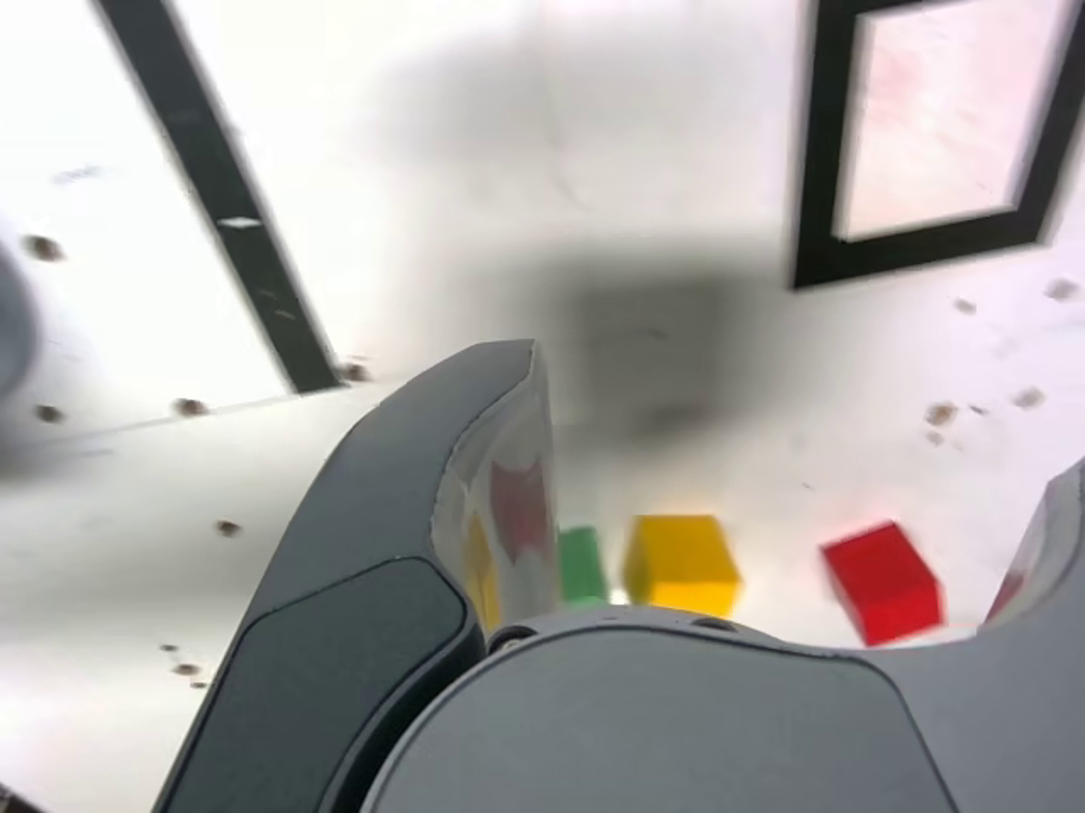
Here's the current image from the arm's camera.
A scanner reads this picture one horizontal line at a time, beginning with the top line. Which of the thin black strip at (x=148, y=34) or the red cube at (x=887, y=588) does it reach first?
The thin black strip.
To give the green cube at (x=578, y=542) more sideways clearance from the thin black strip, which way should the green cube at (x=578, y=542) be slid in the image, right or left?
Right.
In pixel coordinates where y counts downward from the top row, which of the thin black strip or the red cube at (x=887, y=588) has the larger y value?
The red cube.
With columns numbered from the right edge, is the column shift that would bring the thin black strip to the centre positive or negative?
Negative.
Suppose the yellow cube at (x=680, y=566) is to be moved into the red cube at (x=887, y=588)'s column of the photo. Is the needed shift toward the left?
No.
A lid slides in horizontally and hides the yellow cube at (x=680, y=566) only after hiding the red cube at (x=887, y=588). From which side of the image does it enter: right or left?
Right.
